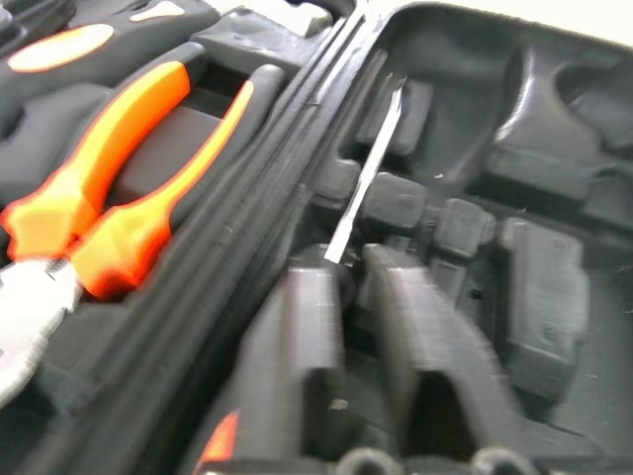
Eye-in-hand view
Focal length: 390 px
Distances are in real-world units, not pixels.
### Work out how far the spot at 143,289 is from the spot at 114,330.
1.1 cm

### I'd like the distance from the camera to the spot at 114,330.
8.7 cm

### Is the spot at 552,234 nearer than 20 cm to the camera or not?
yes

